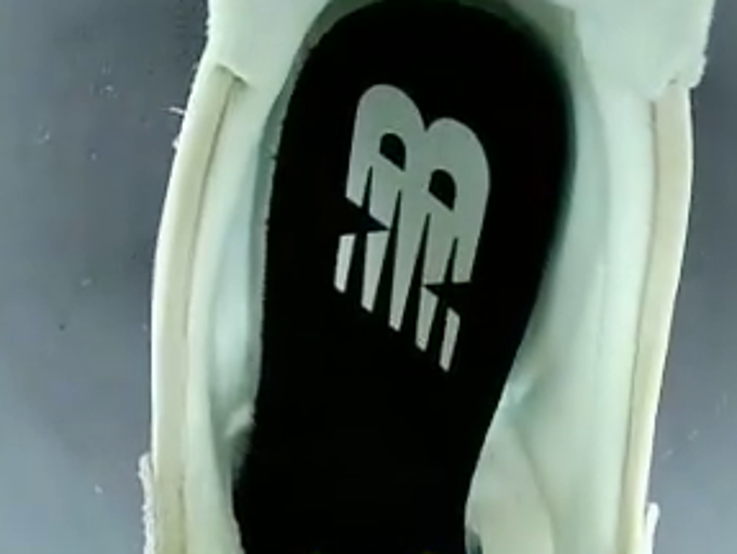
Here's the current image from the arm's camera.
Which is the more faraway one, the point at (430, 337) or the point at (699, 152)? Answer: The point at (699, 152).
What's the camera depth reading for the point at (586, 514)? No need to be exact. Answer: 9 centimeters.
Distance of the point at (635, 542) from the lens? No need to be exact. Answer: 7 centimeters.
Quick one: depth of the point at (96, 339)? No need to be exact. Answer: 17 centimeters.
